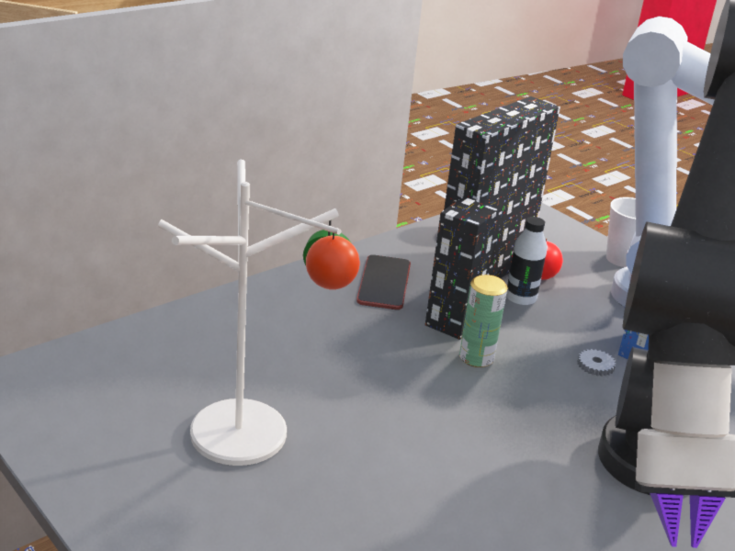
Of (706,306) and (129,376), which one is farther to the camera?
(129,376)

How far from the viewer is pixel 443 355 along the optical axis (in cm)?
151.4

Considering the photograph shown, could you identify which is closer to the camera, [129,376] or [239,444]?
[239,444]

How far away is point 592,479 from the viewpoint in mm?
1302

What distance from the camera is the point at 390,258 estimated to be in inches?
68.43

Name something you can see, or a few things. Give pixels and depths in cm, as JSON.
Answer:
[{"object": "can", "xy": [482, 320], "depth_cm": 144.9}, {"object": "ball", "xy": [333, 263], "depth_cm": 102.9}]

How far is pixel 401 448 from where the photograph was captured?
1.322 m

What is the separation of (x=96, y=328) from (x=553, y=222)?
2.935 ft

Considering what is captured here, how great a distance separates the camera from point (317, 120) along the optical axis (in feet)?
6.839

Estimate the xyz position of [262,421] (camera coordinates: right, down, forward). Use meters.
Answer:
(-0.139, 0.193, 1.323)

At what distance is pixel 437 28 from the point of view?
448.1 cm

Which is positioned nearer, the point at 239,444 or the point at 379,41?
the point at 239,444

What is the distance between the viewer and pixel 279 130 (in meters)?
2.030

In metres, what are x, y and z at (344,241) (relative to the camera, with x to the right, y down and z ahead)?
(-0.024, -0.036, 1.045)

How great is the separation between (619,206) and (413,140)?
236.0 centimetres

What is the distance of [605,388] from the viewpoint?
1477 millimetres

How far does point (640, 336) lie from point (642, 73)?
1.291ft

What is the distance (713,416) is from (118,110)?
47.80 inches
